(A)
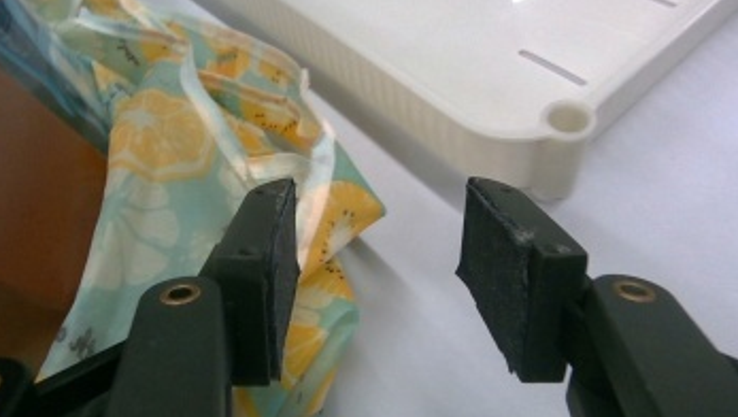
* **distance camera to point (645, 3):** 219 mm
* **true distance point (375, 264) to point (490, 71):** 108 mm
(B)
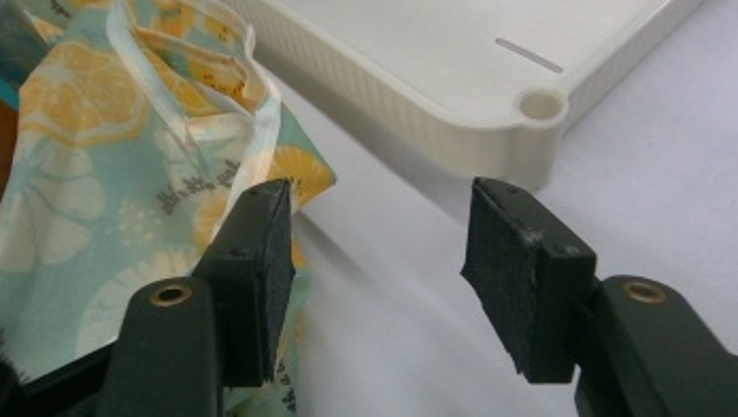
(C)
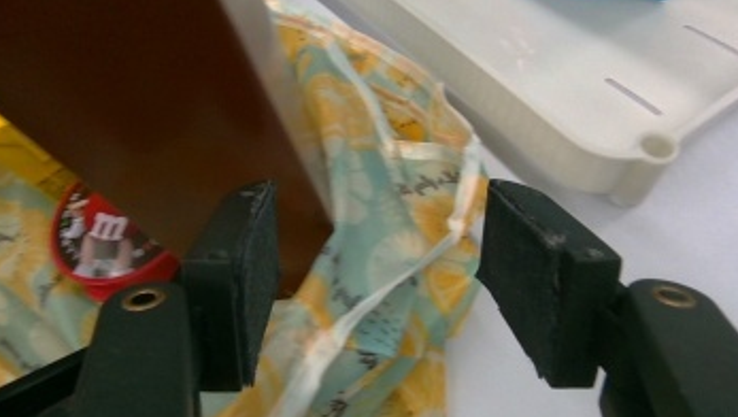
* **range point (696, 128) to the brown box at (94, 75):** 225 mm
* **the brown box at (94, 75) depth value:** 81 mm
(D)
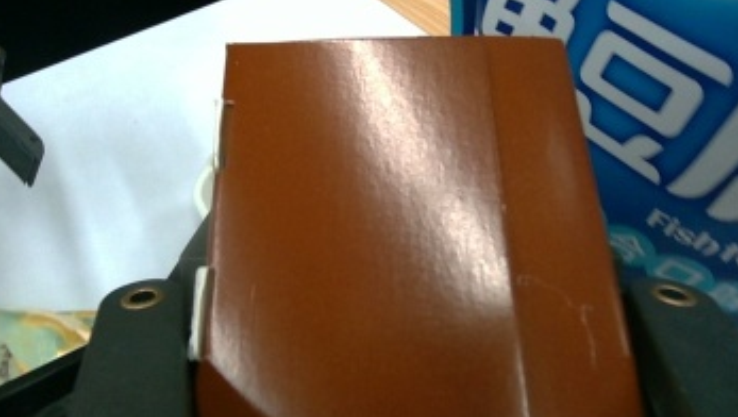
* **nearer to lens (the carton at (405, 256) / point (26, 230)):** the carton at (405, 256)
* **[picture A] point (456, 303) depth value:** 167 mm
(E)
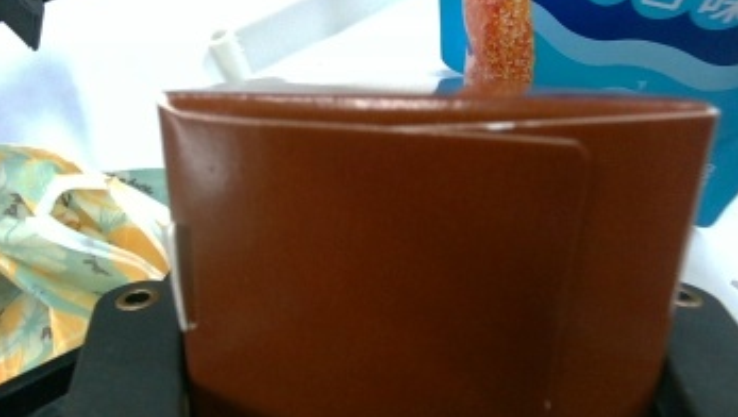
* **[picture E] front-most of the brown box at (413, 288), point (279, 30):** the brown box at (413, 288)
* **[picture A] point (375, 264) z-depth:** 181 mm
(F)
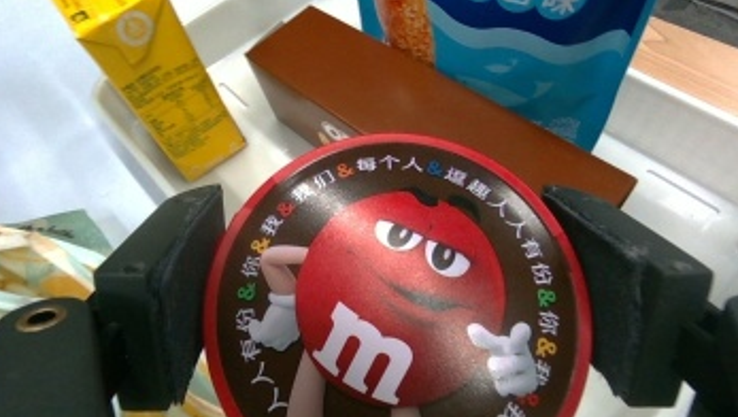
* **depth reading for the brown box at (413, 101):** 204 mm
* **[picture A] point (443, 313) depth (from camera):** 165 mm
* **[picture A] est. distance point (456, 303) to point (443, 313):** 6 mm
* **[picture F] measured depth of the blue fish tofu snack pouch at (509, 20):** 175 mm
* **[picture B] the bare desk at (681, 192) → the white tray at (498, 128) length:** 71 mm
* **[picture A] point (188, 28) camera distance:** 232 mm
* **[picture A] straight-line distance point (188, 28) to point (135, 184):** 146 mm
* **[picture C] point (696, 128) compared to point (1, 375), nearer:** point (1, 375)
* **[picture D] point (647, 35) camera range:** 118 mm
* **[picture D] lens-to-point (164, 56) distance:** 409 mm
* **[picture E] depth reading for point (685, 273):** 183 mm
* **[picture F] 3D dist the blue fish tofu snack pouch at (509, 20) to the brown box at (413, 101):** 50 mm
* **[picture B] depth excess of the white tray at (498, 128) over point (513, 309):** 58 mm
